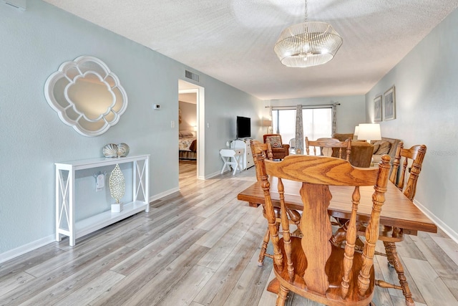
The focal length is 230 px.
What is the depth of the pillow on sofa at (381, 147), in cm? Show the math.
Opposite edges: (373, 145), (391, 145)
Real size ≈ 33.8 cm
Size in the image = 391 − 373 = 18 px
Depth = focal length × real size ÷ size in the image = 230 × 33.8 ÷ 18 = 431.9 cm
